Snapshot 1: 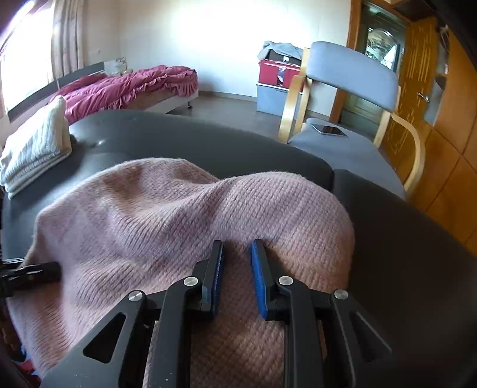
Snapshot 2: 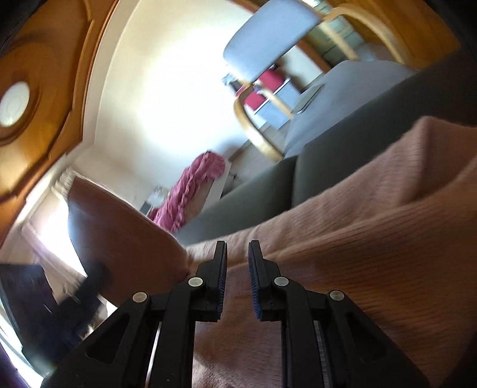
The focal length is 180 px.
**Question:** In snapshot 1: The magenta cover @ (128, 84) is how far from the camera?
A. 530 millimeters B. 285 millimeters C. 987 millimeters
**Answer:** C

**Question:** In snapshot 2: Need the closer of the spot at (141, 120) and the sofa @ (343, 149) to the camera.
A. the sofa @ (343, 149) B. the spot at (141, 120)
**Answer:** A

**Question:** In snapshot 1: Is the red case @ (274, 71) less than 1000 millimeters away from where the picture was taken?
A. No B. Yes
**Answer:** A

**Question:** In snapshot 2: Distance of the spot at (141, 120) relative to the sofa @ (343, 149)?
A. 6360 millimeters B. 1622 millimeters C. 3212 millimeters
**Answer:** C

